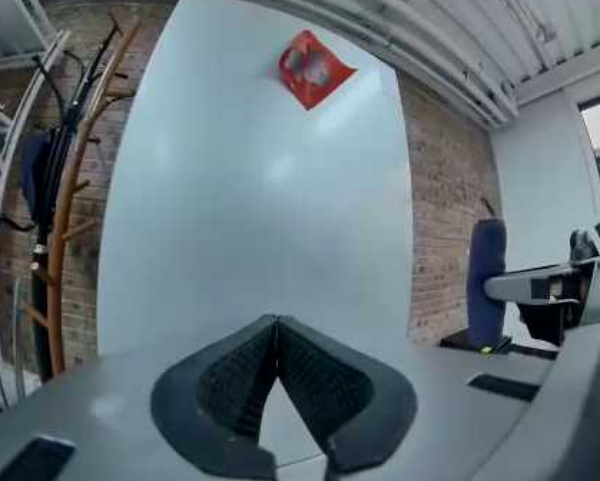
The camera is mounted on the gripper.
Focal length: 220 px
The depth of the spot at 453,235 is 151.2 cm.
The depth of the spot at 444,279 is 145.1 cm.
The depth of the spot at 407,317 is 42.1 cm.
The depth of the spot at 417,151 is 136.8 cm.
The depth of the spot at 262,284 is 28.5 cm.
